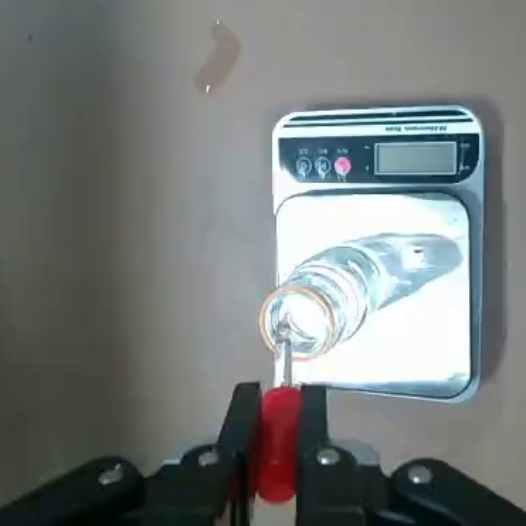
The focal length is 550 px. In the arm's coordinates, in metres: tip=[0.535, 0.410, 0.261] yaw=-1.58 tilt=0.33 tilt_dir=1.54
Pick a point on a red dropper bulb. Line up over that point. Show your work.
Red dropper bulb: at (280, 444)
Spot straight below the gripper: (410, 265)
Offset right in the image ≈ 0.007 m, ignoring height (the point only appears left of the landing spot because of the viewpoint)
Offset up in the image ≈ 0.002 m
Image right, in the arm's axes = (cos(yaw), sin(yaw)) = (cos(-1.58), sin(-1.58)) = (-0.009, -1.000)
Image up, in the arm's axes = (-sin(yaw), cos(yaw)) = (1.000, -0.009)
Move = offset right × image right + offset up × image up = 0.007 × (-0.009, -1.000) + 0.002 × (1.000, -0.009) = (0.002, -0.007) m
Goal = tip + move = (0.535, 0.410) + (0.002, -0.007) = (0.537, 0.403) m
Length of the move = √(0.002² + (-0.007)²) = 0.007 m
Lined up already (within 0.02 m)? 0.007 < 0.02, so yes
